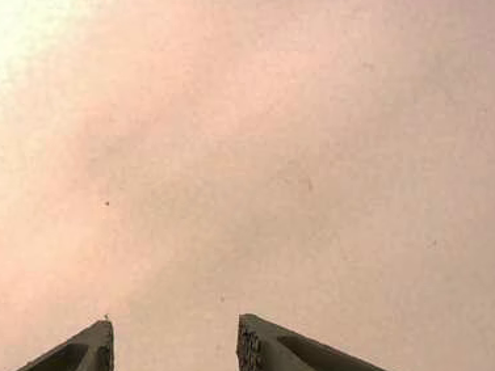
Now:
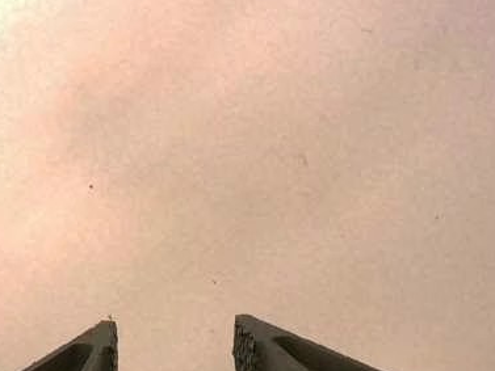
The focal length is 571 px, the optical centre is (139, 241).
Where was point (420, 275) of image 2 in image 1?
[420, 298]
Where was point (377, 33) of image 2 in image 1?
[378, 68]
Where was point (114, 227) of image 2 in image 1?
[128, 243]
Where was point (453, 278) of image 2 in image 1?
[452, 302]
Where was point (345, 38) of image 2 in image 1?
[349, 72]
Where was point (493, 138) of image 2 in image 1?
[487, 168]
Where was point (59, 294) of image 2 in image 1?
[73, 306]
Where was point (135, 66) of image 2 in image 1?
[153, 92]
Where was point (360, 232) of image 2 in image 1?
[362, 255]
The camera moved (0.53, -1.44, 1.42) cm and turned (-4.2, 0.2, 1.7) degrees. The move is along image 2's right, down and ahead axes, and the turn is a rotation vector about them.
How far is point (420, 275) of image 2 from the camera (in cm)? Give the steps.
In image 1: (420, 298)
Lens distortion: small
Corrected for the turn = (420, 298) rotated by (4.2, -0.2, -1.7) degrees = (417, 248)
Disparity in y = 248 - 275 = -27 px
Pixels from centre = 248 - 241 = 7 px
Depth = (focal length · move down - pixels from centre · move ahead) / disparity = (571 · (-1.44) - 7 · 1.42) / (-27) = (-822.24 - 9.94) / (-27) = -832.18 / (-27) = 30.8 cm
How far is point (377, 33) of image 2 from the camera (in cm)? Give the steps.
In image 1: (378, 68)
Lens distortion: small
Corrected for the turn = (378, 68) rotated by (4.2, -0.2, -1.7) degrees = (376, 14)
Disparity in y = 14 - 33 = -19 px
Pixels from centre = 14 - 241 = -227 px
Depth = (focal length · move down - pixels from centre · move ahead) / disparity = (571 · (-1.44) - (-227) · 1.42) / (-19) = (-822.24 - (-322.34)) / (-19) = -499.9 / (-19) = 26.3 cm
